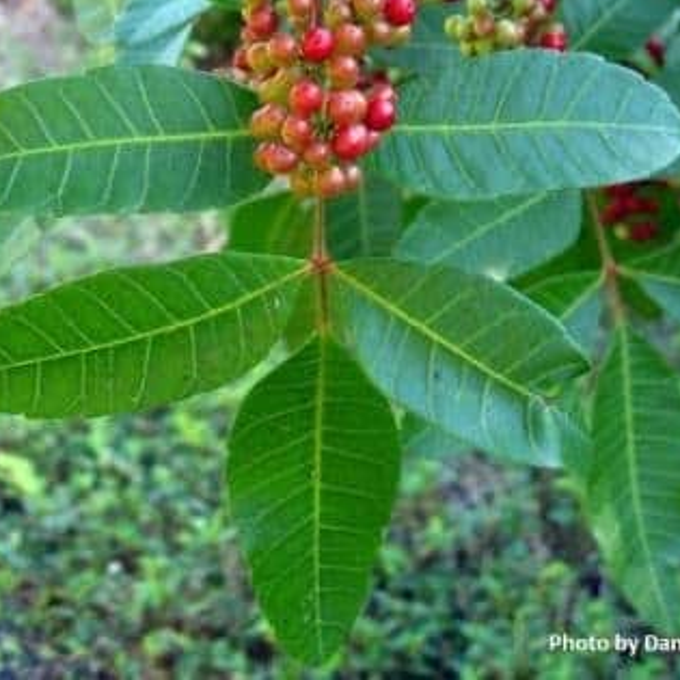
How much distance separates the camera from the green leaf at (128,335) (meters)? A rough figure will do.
~0.31 meters
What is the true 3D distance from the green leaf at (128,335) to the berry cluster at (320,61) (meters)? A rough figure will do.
~0.05 meters
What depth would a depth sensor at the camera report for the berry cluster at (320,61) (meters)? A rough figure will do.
~0.30 meters
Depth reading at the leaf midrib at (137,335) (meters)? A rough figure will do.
~0.31 meters
